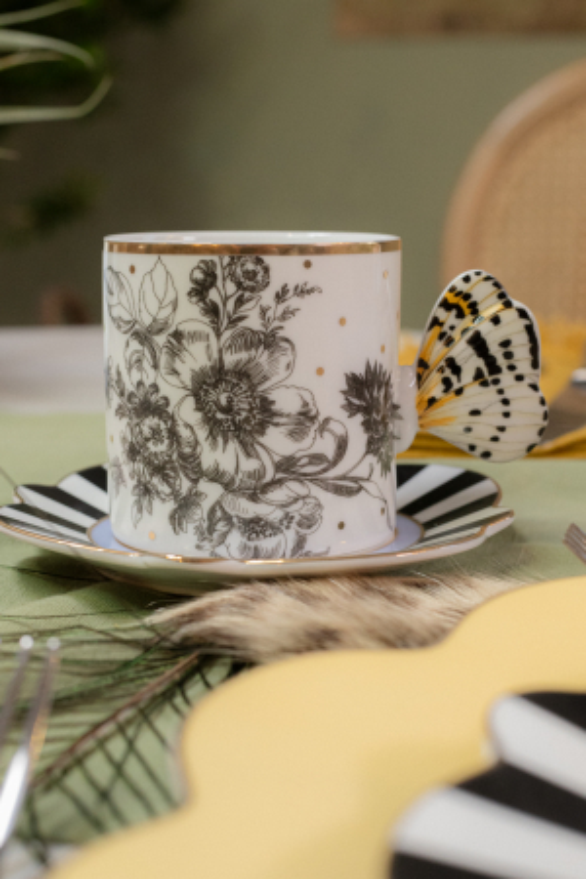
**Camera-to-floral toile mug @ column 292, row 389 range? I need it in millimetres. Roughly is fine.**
391 millimeters

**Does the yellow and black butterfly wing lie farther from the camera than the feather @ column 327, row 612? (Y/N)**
Y

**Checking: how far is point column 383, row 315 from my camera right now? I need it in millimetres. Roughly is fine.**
408 millimeters

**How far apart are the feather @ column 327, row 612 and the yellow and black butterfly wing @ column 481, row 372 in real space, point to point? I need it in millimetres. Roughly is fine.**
115 millimeters

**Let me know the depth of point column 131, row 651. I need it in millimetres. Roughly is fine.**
333 millimeters

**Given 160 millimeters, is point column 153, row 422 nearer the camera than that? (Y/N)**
N

